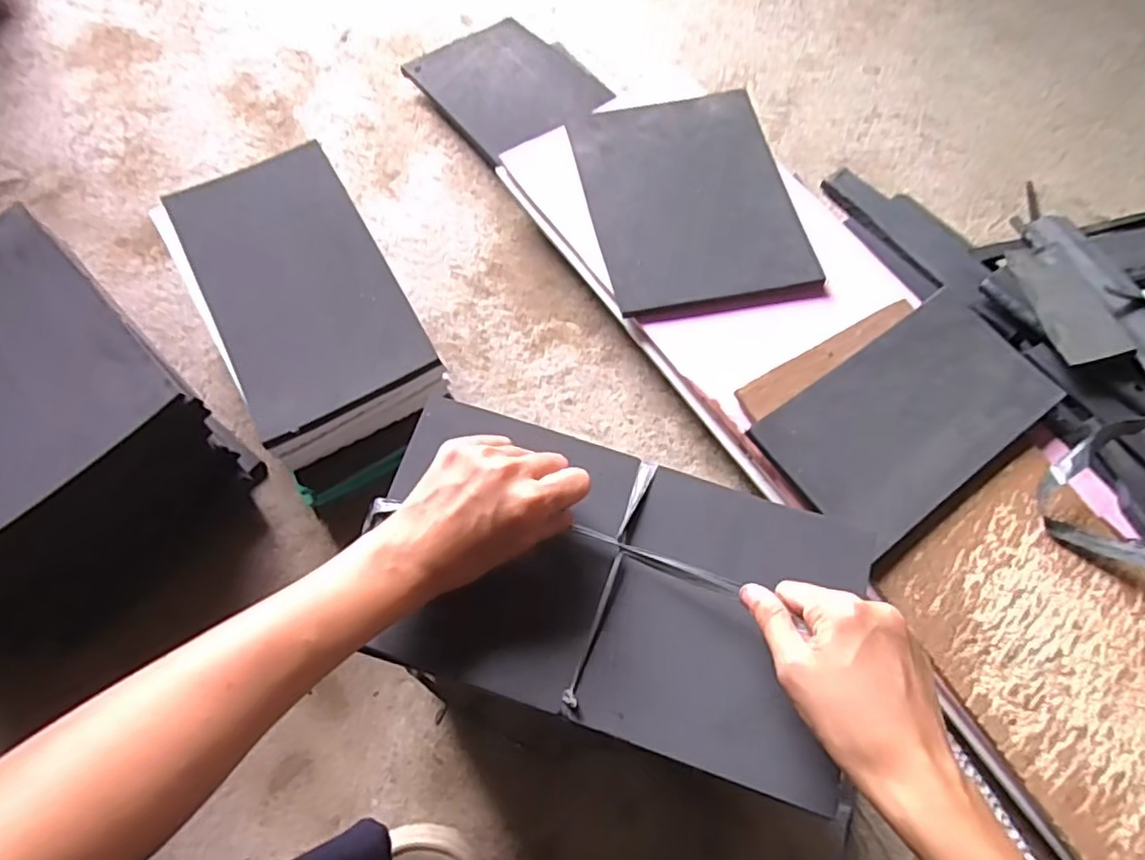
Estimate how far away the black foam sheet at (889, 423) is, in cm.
60.7
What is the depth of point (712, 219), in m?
0.700
